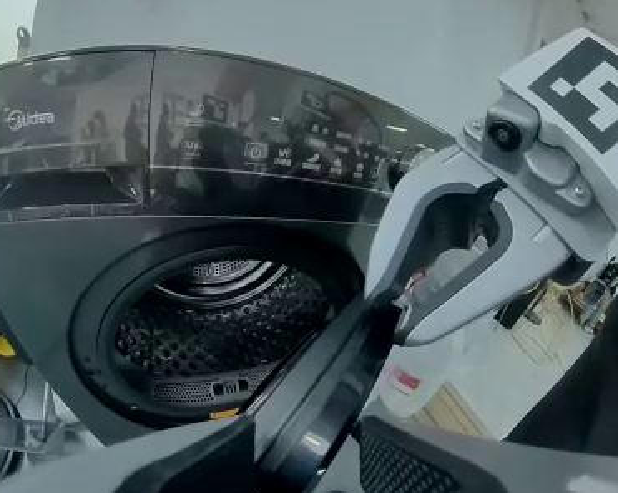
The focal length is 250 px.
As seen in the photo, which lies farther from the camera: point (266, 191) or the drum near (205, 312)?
drum near (205, 312)
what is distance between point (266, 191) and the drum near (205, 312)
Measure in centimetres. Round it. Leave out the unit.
27
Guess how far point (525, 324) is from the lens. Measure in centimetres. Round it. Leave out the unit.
172
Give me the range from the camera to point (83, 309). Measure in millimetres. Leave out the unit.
213
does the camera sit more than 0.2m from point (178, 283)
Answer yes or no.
yes
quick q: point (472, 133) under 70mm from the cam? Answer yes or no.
no
